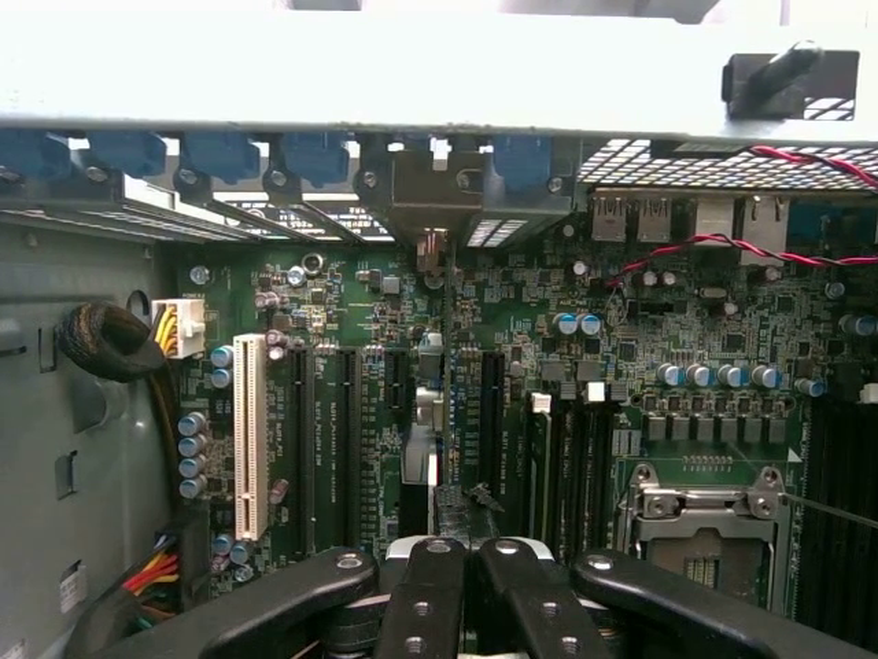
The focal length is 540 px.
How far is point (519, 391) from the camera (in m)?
0.233
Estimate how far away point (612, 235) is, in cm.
21.3
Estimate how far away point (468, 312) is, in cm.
23.1
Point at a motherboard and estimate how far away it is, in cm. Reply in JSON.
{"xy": [601, 404], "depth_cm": 22.4}
